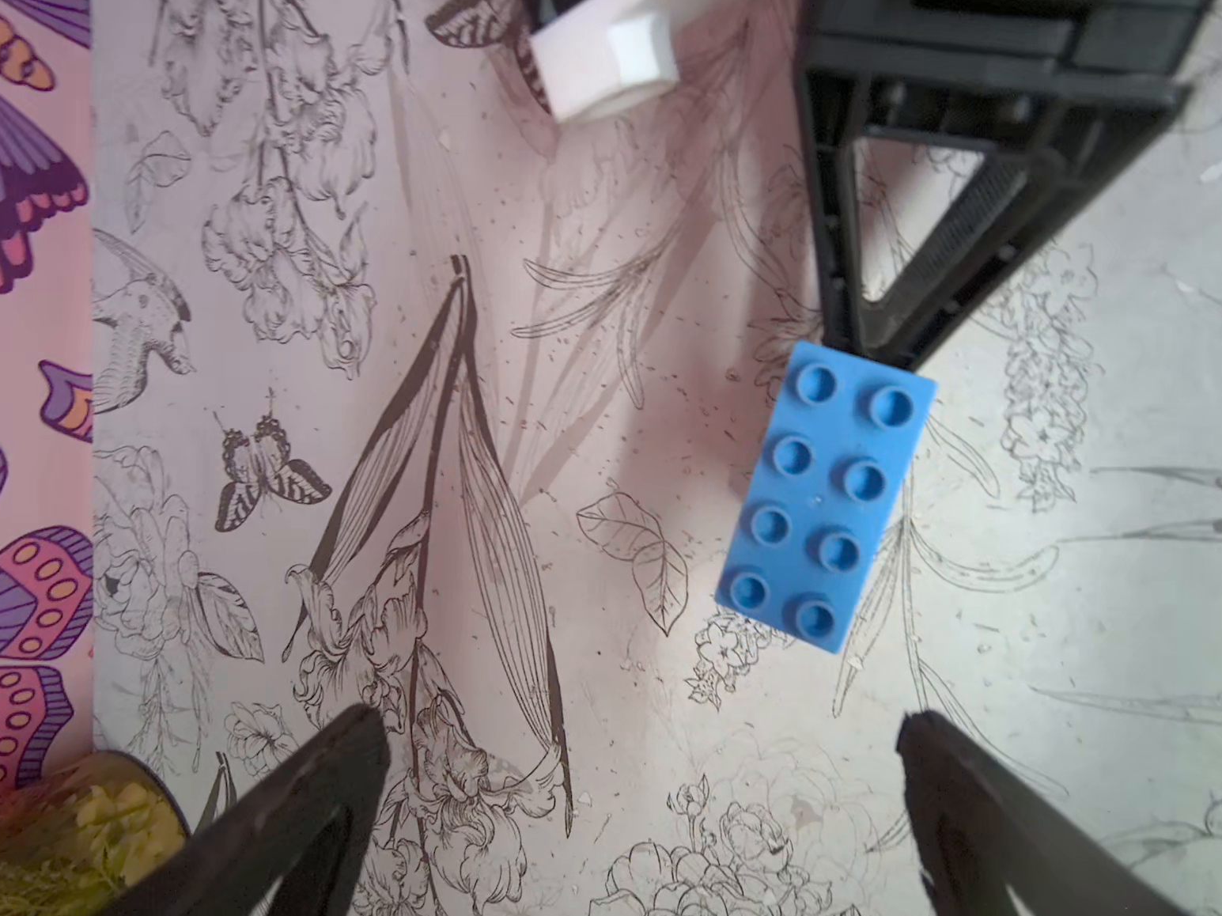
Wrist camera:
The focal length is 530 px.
<question>Grasp planning: width of the blue brick at pixel x=823, y=499 (centimeters)? Answer in a sentence.</question>
<answer>I'd say 3.1 centimetres.</answer>
<question>length the blue brick at pixel x=823, y=499 please
In centimeters, please. Answer in a sentence.</question>
<answer>My estimate is 6.0 centimetres.</answer>
